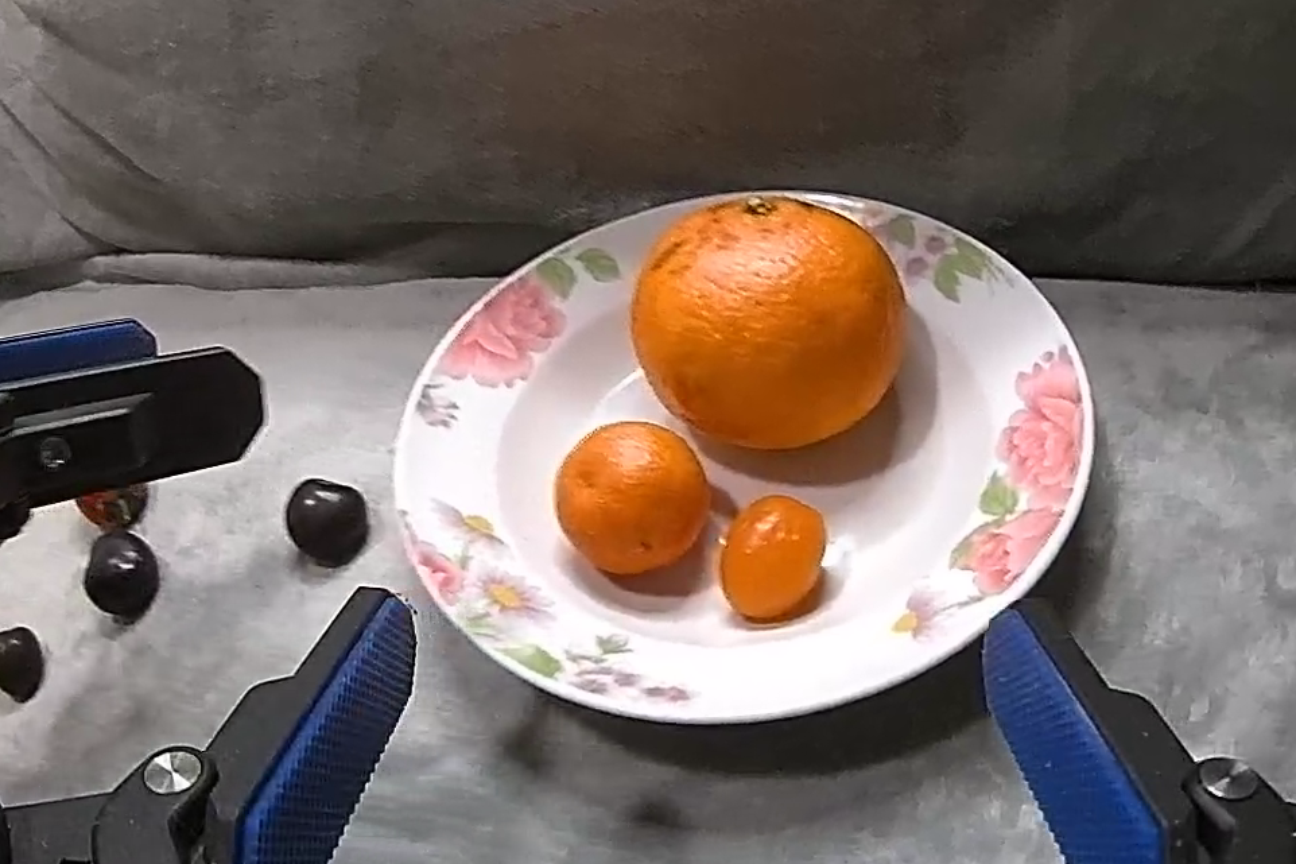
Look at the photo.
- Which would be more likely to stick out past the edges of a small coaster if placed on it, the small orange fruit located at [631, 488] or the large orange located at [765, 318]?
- The large orange
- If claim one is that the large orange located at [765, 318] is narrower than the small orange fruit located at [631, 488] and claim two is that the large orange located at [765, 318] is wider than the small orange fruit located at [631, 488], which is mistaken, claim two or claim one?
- Claim one
